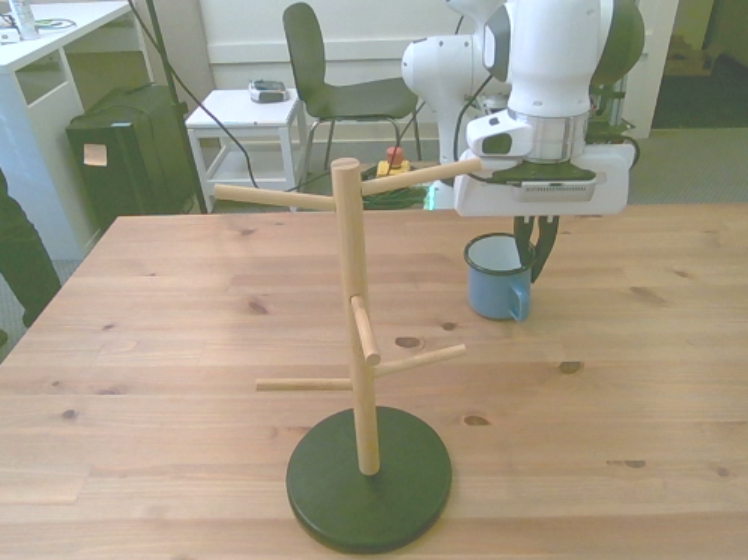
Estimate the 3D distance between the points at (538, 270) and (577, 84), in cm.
23.7
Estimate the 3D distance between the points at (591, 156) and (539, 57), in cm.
13.4
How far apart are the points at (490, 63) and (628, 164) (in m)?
0.190
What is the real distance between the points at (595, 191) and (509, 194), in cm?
9.6
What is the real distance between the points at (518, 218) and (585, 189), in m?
0.080
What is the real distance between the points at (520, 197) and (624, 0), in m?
0.246
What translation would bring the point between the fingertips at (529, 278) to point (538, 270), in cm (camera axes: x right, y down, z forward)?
0.7, -1.0, -1.8
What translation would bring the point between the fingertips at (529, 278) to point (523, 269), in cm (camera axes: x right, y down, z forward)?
-1.2, -1.2, -1.9
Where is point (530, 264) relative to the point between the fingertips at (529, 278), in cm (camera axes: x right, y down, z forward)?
-0.4, -1.8, -2.2
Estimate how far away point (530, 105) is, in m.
0.610
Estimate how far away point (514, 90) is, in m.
0.627
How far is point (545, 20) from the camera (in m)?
0.566
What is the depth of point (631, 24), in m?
0.648
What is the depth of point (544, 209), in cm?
68.3
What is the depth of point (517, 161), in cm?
64.8
